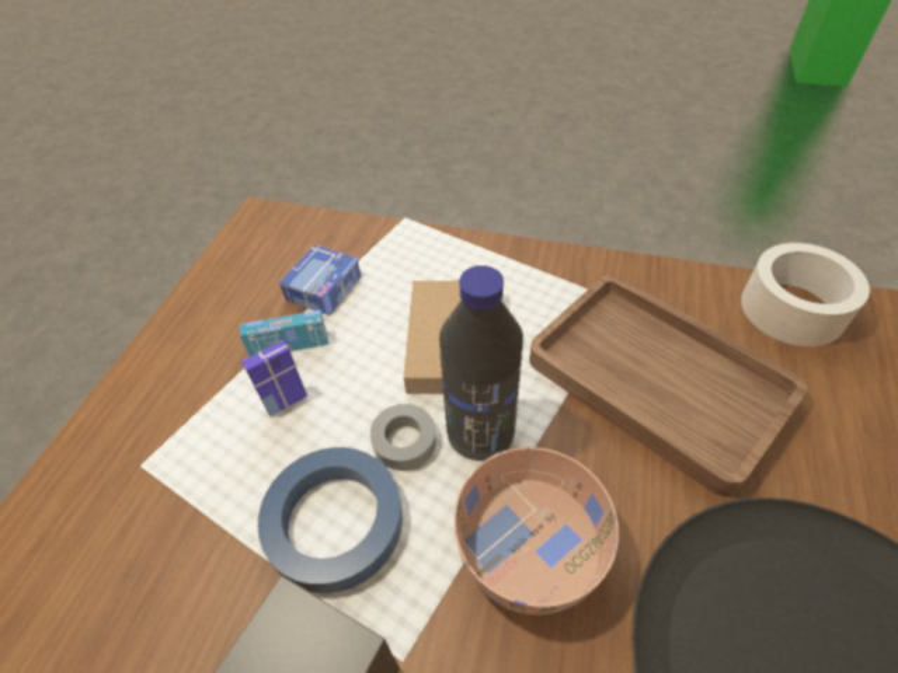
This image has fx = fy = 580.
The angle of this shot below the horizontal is 50°.
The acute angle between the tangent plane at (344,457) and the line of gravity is 90°.
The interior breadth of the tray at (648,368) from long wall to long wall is 12cm.
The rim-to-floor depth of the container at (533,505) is 4cm.
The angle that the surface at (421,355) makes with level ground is 0°.
